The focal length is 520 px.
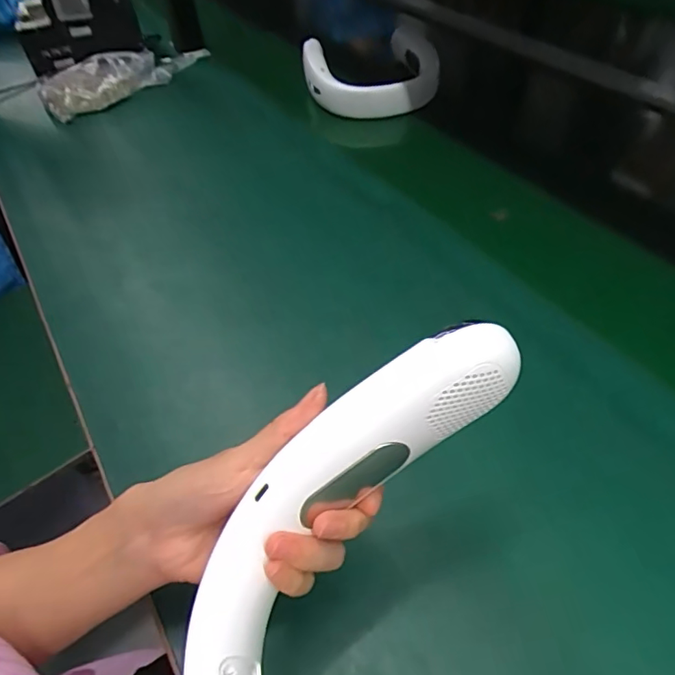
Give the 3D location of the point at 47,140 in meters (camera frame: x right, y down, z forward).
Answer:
(-0.403, -0.273, 0.715)

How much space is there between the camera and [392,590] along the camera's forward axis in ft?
1.018

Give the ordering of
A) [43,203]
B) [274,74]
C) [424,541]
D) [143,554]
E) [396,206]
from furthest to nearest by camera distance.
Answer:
[274,74] > [43,203] > [396,206] > [424,541] > [143,554]

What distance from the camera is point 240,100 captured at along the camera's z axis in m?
0.717

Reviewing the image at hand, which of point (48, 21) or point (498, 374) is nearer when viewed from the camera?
point (498, 374)

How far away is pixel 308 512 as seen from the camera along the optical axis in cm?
23.7

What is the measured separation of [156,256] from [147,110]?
0.305 m

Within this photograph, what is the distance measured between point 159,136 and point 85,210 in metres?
0.148

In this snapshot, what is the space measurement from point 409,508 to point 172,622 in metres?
0.159

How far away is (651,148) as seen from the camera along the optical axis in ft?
4.605

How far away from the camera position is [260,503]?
0.234 metres

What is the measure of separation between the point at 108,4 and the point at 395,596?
85.9 cm

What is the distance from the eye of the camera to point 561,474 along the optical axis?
13.89 inches

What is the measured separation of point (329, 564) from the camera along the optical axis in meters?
0.246

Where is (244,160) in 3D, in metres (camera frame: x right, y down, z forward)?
(-0.111, -0.212, 0.617)

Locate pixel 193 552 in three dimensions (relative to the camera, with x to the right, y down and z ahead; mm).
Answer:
(-71, 105, 252)

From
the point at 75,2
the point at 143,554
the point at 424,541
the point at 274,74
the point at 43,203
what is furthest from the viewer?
the point at 274,74

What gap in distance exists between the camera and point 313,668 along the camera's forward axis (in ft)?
0.936

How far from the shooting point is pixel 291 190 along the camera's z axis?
572mm

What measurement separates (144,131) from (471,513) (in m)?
0.636

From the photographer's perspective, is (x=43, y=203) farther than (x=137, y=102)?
No

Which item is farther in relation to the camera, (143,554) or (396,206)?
(396,206)

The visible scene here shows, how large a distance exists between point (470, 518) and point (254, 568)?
0.161 metres
